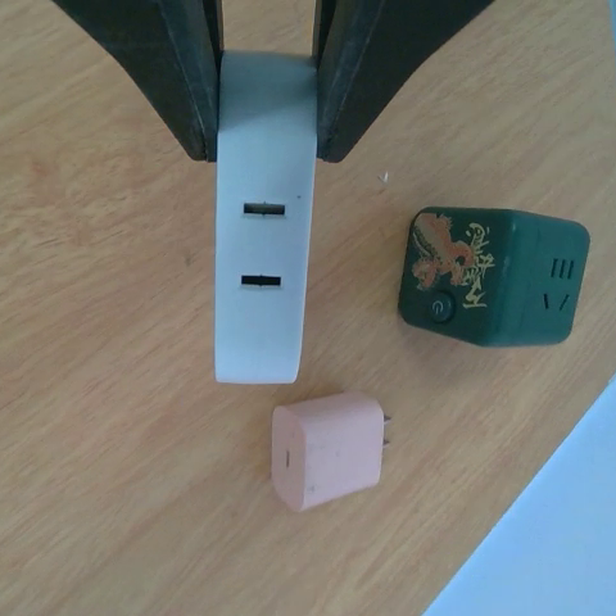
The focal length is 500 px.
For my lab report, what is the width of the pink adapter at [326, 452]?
Close to 5.1 cm.
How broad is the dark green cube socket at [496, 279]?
Looks like 7.6 cm.
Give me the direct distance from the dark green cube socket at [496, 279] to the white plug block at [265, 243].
Somewhere around 14.3 cm.
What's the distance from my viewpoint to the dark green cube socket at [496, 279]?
19.7 cm or so.
